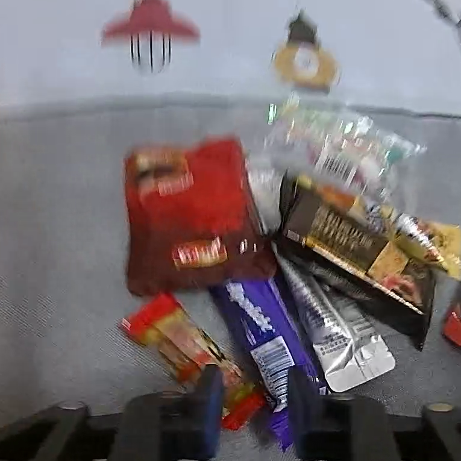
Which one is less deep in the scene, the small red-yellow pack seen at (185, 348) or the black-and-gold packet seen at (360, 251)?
the small red-yellow pack

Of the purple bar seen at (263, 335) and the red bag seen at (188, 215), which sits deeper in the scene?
the red bag

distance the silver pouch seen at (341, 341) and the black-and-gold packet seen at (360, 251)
51 mm

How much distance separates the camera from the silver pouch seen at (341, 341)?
229 mm

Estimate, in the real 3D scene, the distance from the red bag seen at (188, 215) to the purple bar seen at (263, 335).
81 mm

